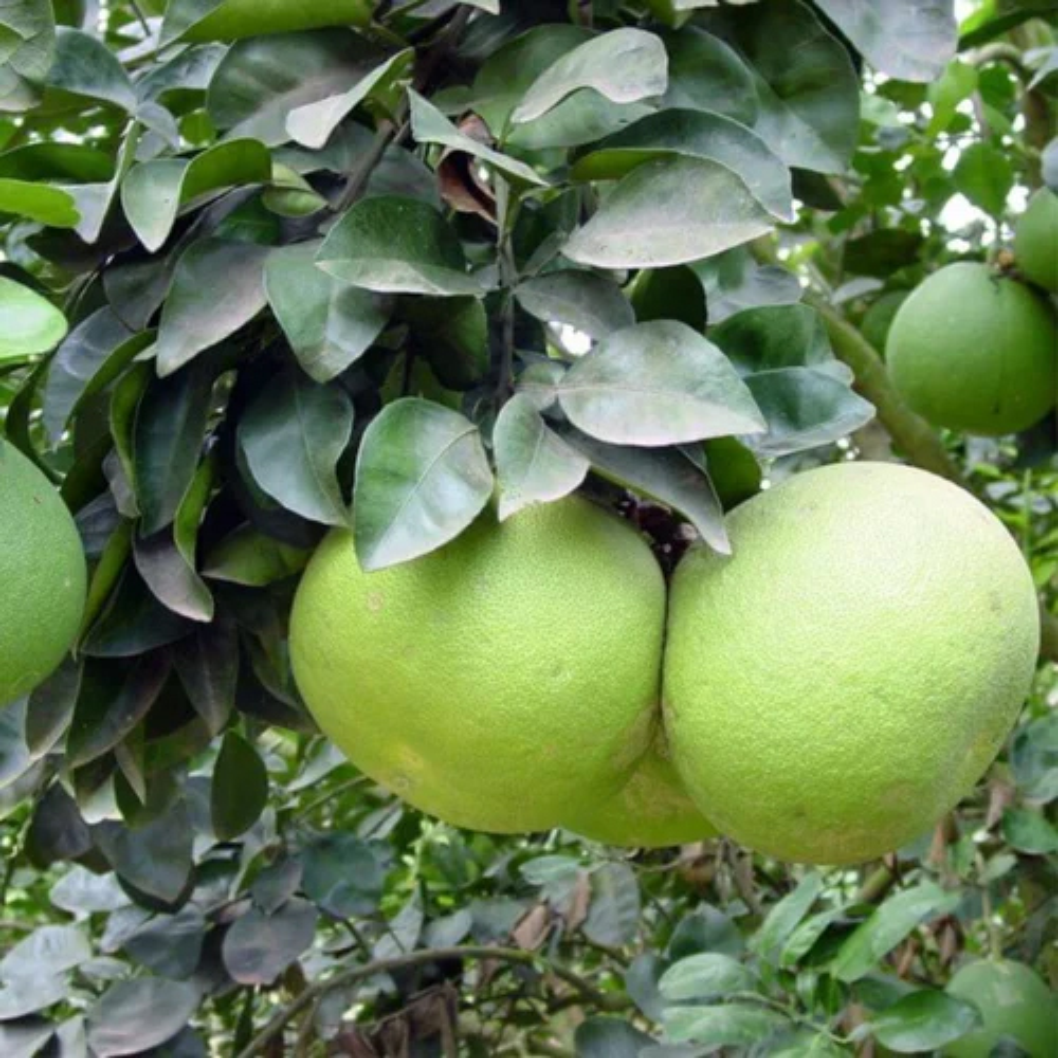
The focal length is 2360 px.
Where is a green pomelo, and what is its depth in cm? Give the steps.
Location: (847, 663)
Opposite edges: (733, 836), (957, 489)
Apparent size = √((957 − 733)² + (836 − 489)²) = 413 px
Real size ≈ 16.1 cm
Distance from the camera = focal length × real size ÷ apparent size = 2360 × 16.1 ÷ 413 = 92.0 cm
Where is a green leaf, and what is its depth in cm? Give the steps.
Location: (695, 147)
Opposite edges: (595, 144), (788, 170)
Apparent size = √((788 − 595)² + (170 − 144)²) = 195 px
Real size ≈ 7.9 cm
Distance from the camera = focal length × real size ÷ apparent size = 2360 × 7.9 ÷ 195 = 95.6 cm
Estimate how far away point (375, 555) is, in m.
0.872
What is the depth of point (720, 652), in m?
0.924
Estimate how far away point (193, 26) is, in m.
0.955
